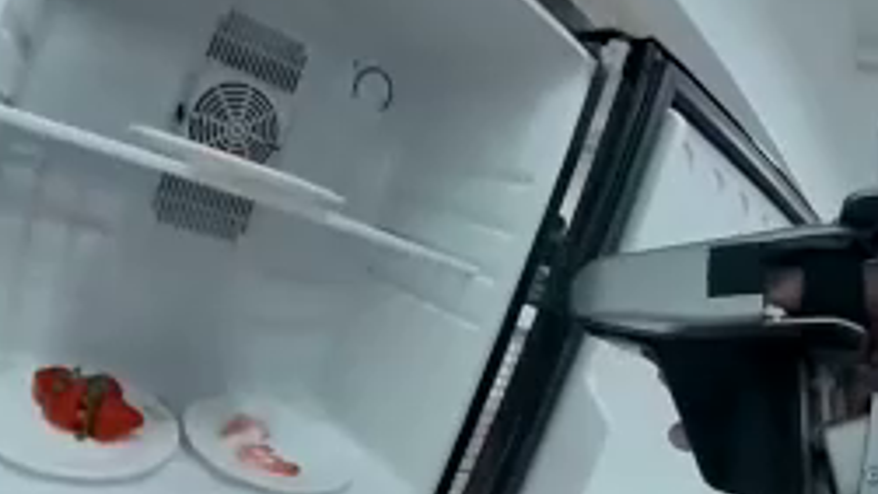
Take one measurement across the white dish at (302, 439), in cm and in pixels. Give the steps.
Physical size ≈ 15.0 cm
Edges: (184, 423), (354, 465)
Apparent size = √((354 − 184)² + (465 − 423)²) = 175 px
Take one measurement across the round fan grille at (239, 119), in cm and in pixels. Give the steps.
Physical size ≈ 8.0 cm
Edges: (192, 104), (279, 132)
Apparent size = √((279 − 192)² + (132 − 104)²) = 91 px
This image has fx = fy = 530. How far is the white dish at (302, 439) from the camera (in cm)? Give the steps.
Distance = focal length × physical size ÷ apparent size = 530 × 15.0 ÷ 175 = 45.4 cm
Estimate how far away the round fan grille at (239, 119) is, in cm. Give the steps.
Distance = focal length × physical size ÷ apparent size = 530 × 8.0 ÷ 91 = 46.6 cm
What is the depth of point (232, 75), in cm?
43.4
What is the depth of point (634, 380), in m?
0.46
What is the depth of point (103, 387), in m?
0.34
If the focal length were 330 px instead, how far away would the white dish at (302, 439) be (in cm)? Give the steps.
Distance = focal length × physical size ÷ apparent size = 330 × 15.0 ÷ 175 = 28.3 cm
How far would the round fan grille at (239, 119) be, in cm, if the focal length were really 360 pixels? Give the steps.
Distance = focal length × physical size ÷ apparent size = 360 × 8.0 ÷ 91 = 31.6 cm
